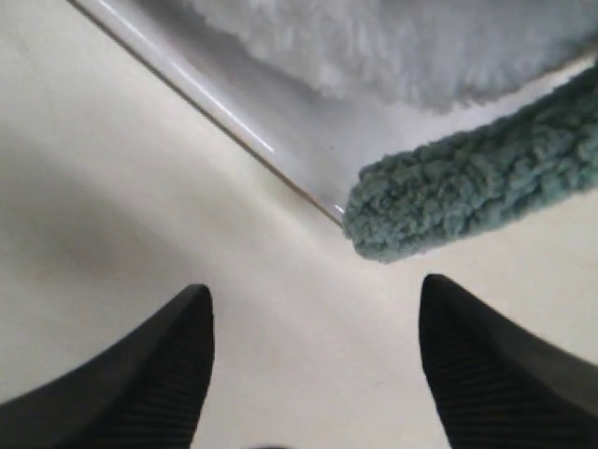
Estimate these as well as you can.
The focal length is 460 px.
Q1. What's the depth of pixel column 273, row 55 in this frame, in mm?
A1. Roughly 105 mm.

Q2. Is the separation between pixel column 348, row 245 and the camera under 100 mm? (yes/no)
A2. No.

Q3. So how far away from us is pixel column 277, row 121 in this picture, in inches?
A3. Roughly 6.3 in.

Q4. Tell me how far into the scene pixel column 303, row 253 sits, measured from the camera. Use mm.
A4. Roughly 181 mm.

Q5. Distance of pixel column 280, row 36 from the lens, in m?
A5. Roughly 0.098 m.

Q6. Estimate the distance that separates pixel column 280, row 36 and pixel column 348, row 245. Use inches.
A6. Roughly 4.2 in.

